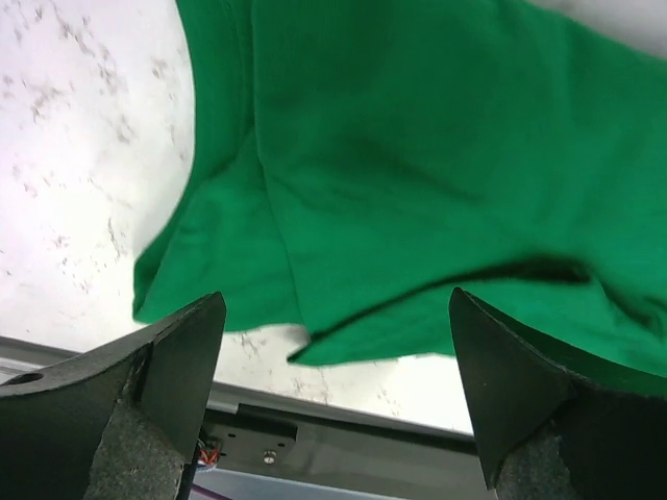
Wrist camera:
Query: the surface at 277,199 or the surface at 534,358 nearer to camera
Answer in a sentence.
Result: For the surface at 277,199 versus the surface at 534,358, closer to the camera is the surface at 534,358.
Query: Need to know how much deeper the surface at 214,96 is than the surface at 609,39. Answer in a sentence.
Result: Subtracting the depth of the surface at 609,39 from that of the surface at 214,96 gives 2.4 centimetres.
Query: Please determine how far apart the surface at 534,358 and the surface at 609,39 are. Answer in a sentence.
Result: distance from the surface at 534,358 to the surface at 609,39 is roughly 10.0 centimetres
Query: what is distance between the surface at 444,400 and the surface at 214,96
Answer in a sentence.
Result: The surface at 444,400 and the surface at 214,96 are 25.1 centimetres apart.
Query: Tell me the distance between the camera and the surface at 444,400. Answer in a sentence.
Result: The photo places the surface at 444,400 at a depth of 29.2 centimetres.
Query: Estimate how far from the lens the surface at 206,345 is. Answer in a sentence.
Result: Relative to the camera, the surface at 206,345 sits at a depth of 12.9 centimetres.
Query: Give the 3D distance separating the surface at 206,345 and the surface at 277,199. Answer in a sentence.
Result: The distance from the surface at 206,345 to the surface at 277,199 is 5.8 centimetres.
Query: Looking at this photo, what's the depth of the surface at 282,24? Answer in a sentence.
Result: The estimated depth of the surface at 282,24 from the camera is 11.7 centimetres.
